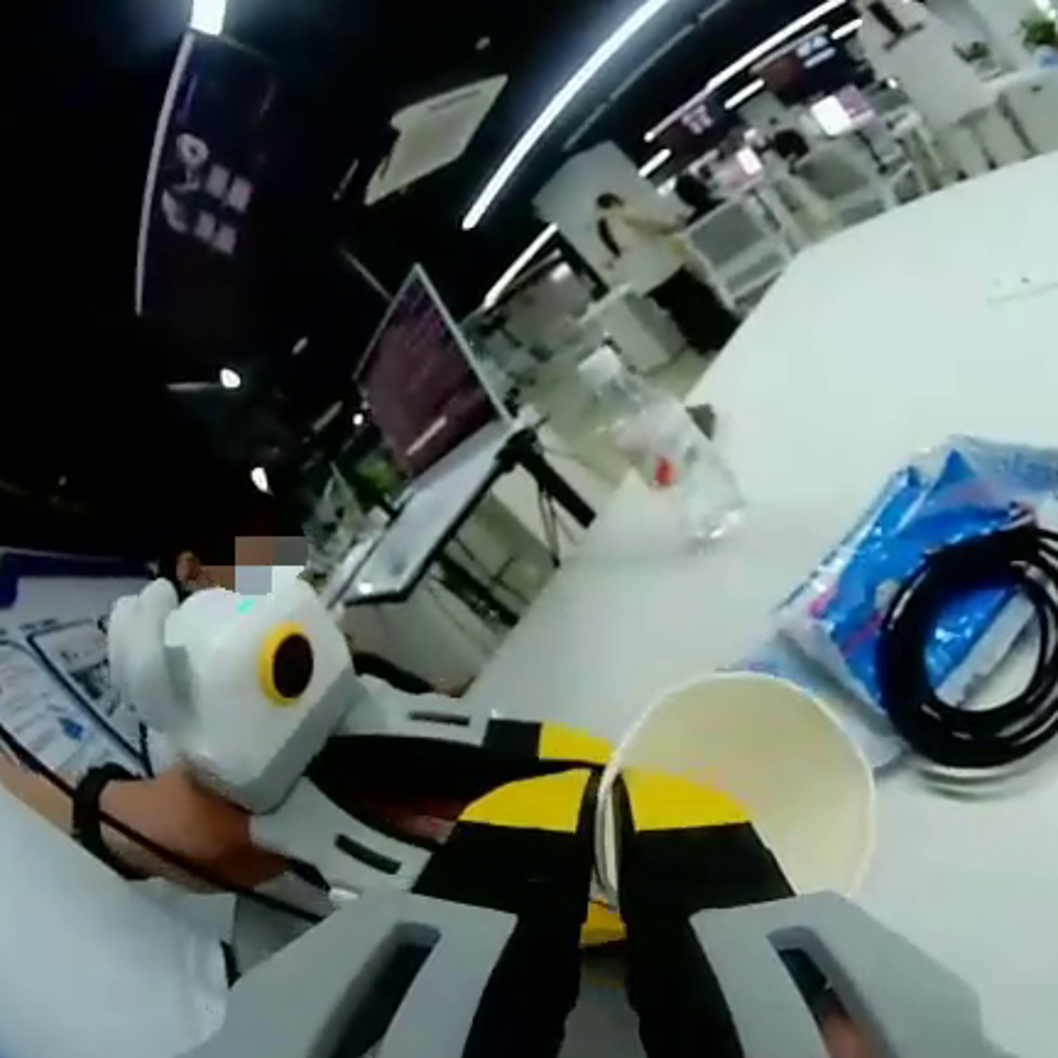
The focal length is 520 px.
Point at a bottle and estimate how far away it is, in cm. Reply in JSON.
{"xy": [647, 422], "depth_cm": 38.0}
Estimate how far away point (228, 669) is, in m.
0.129
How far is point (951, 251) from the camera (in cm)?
48.6
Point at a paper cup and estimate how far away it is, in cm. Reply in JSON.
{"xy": [750, 735], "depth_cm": 11.3}
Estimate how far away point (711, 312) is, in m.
3.252
